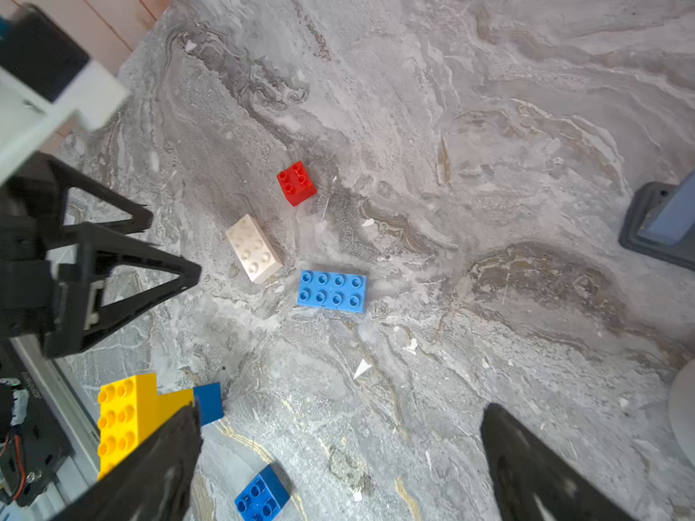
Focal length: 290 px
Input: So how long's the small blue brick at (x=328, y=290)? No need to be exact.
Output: 6 centimetres
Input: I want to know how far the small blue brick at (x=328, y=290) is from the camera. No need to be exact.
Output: 28 centimetres
